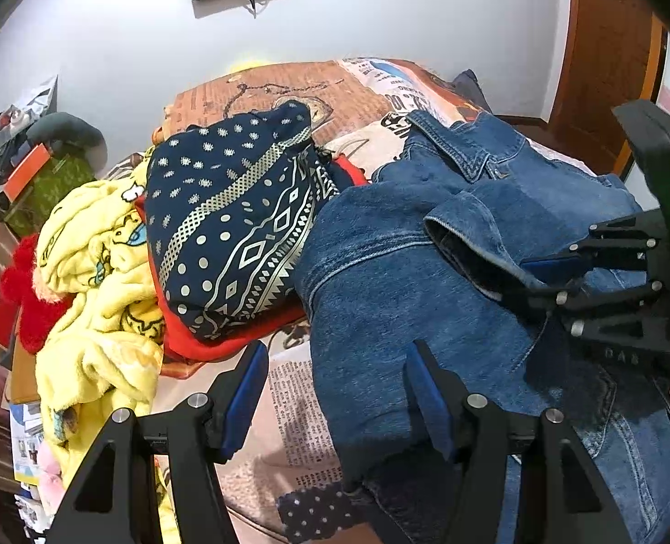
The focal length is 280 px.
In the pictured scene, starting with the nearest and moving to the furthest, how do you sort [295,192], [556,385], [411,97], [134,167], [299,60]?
1. [556,385]
2. [295,192]
3. [411,97]
4. [134,167]
5. [299,60]

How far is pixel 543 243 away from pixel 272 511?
0.300 m

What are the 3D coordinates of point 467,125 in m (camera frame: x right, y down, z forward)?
(0.181, -0.203, 0.317)

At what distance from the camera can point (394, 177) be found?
23.8cm

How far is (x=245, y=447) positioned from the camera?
174 mm

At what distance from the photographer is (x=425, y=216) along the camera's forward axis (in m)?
0.183

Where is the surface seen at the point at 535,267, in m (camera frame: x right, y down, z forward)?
(0.141, -0.004, 0.161)

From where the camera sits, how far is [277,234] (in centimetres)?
22.9

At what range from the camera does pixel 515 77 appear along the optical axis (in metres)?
1.264

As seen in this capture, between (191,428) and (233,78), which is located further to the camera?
(233,78)

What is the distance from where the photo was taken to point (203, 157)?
9.80 inches

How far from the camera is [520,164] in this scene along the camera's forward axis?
28.5cm

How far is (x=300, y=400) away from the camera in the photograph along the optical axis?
0.622 ft

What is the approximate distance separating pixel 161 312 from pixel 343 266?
236mm

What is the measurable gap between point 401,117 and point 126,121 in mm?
1402

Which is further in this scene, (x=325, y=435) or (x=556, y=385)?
(x=325, y=435)

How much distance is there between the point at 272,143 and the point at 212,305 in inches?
7.50

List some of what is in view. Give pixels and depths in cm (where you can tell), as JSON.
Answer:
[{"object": "wooden door", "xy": [606, 68]}, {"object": "red garment", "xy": [198, 346], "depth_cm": 24.0}, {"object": "bed", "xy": [291, 409], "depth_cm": 18.7}, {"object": "navy patterned cloth", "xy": [232, 227], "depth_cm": 20.0}, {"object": "blue denim jacket", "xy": [382, 264], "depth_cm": 16.4}, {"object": "yellow fleece blanket", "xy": [95, 290]}]
